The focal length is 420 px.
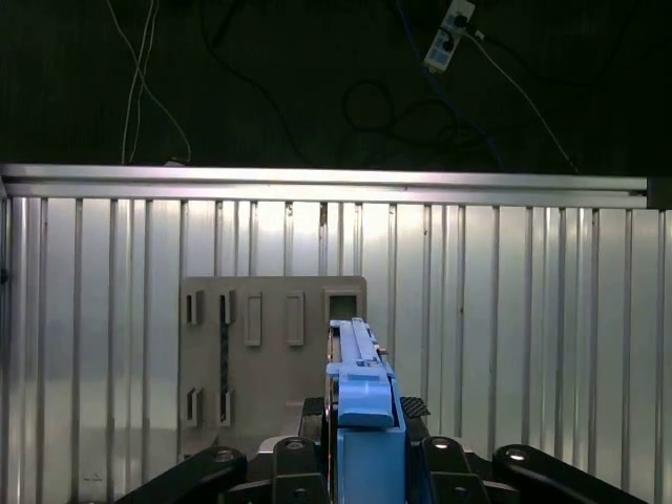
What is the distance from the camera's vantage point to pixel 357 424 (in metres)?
0.128

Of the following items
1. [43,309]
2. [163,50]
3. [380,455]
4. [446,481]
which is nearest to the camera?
[446,481]

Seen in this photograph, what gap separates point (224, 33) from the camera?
1.288 metres

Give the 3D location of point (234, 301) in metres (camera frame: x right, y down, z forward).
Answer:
(-0.109, 0.050, 0.461)

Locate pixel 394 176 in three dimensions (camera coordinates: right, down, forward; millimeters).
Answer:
(69, -91, 477)

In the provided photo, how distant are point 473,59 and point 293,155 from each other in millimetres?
643

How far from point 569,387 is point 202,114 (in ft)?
3.983

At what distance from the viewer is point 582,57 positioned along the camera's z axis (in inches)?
51.81

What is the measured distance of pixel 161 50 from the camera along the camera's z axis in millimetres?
1291

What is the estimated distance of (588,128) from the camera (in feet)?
4.316

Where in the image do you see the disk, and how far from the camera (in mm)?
[363, 404], 130 mm

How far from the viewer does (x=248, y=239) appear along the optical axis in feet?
1.558

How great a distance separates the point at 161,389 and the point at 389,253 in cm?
30.2

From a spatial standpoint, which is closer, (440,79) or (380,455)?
(380,455)

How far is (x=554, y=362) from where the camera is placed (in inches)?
18.87

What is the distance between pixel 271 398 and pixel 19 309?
30.2 centimetres

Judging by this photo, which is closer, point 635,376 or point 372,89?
point 635,376

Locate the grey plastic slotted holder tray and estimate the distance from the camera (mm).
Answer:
[267, 356], 465 mm

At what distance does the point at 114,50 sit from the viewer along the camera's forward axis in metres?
1.294
